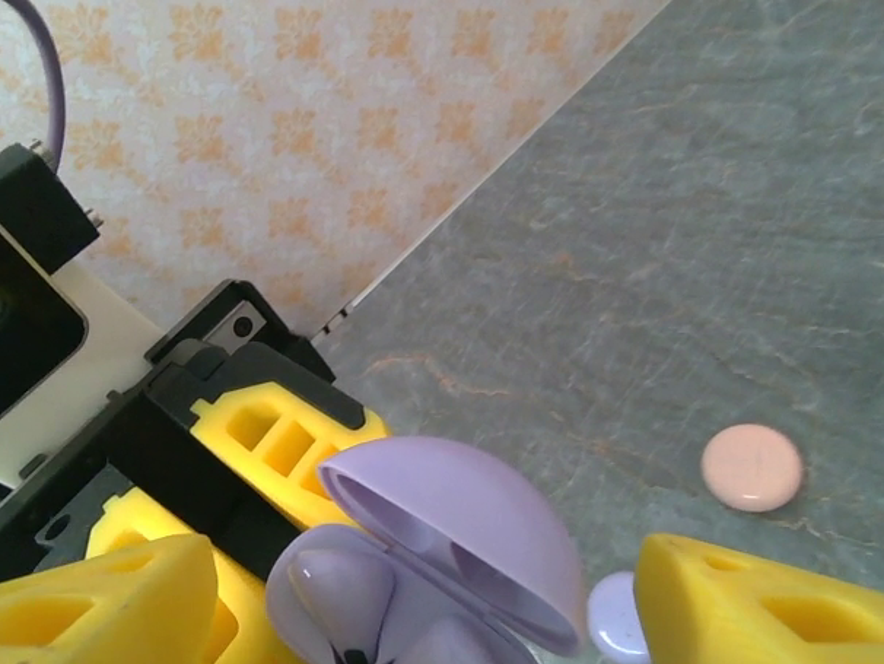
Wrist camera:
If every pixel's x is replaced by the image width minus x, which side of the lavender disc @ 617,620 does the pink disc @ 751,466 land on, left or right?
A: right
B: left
B
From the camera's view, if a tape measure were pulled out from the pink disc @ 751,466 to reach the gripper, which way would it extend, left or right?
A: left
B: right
A
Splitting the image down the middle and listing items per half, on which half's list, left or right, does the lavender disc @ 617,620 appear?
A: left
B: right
B
